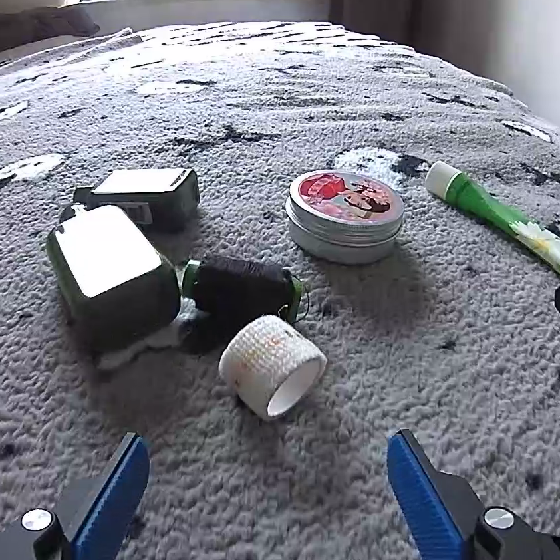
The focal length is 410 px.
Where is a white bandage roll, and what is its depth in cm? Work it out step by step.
Pixel: (269, 362)
Endpoints: (240, 395), (300, 335)
Apparent span = √((300 - 240)² + (395 - 335)²) = 85 px
Real span ≈ 3.1 cm
Distance = focal length × real span / apparent span = 410 × 3.1 / 85 = 15.0 cm
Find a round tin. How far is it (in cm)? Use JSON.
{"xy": [346, 217], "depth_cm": 20.4}
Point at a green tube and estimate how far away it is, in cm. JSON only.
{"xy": [445, 181], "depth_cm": 27.1}
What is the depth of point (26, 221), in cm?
24.4
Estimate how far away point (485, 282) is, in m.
0.21
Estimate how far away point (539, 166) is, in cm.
36.2
